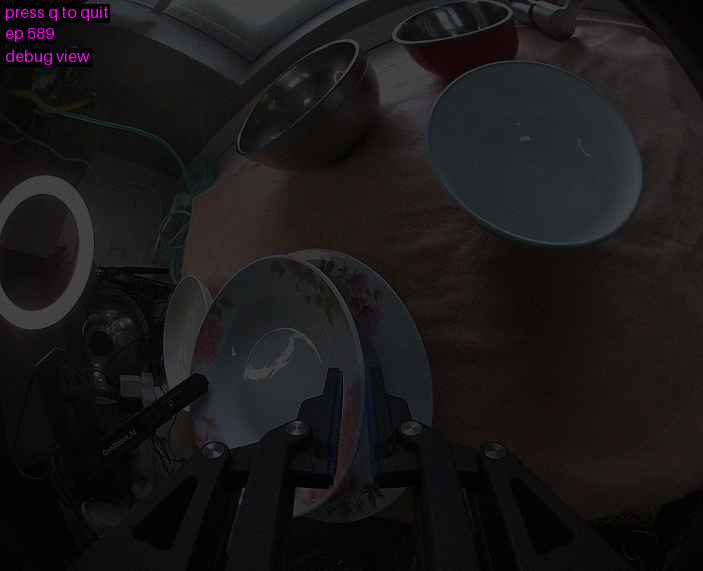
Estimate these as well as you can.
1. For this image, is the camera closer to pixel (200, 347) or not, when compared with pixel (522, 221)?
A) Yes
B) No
B)
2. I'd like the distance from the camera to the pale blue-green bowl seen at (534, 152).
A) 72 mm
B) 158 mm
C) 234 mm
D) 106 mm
D)
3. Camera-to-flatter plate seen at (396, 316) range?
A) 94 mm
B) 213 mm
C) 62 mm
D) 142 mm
D)
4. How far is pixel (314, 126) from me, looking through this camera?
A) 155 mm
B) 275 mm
A)
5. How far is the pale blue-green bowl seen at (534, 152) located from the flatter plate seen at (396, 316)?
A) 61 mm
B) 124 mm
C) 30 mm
B)
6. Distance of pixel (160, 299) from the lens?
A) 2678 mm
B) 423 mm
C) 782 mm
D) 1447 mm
B)
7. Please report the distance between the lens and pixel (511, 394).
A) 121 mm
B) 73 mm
A)
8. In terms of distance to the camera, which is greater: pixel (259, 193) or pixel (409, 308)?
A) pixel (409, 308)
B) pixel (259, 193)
B)
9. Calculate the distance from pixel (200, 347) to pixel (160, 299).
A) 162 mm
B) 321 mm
B)
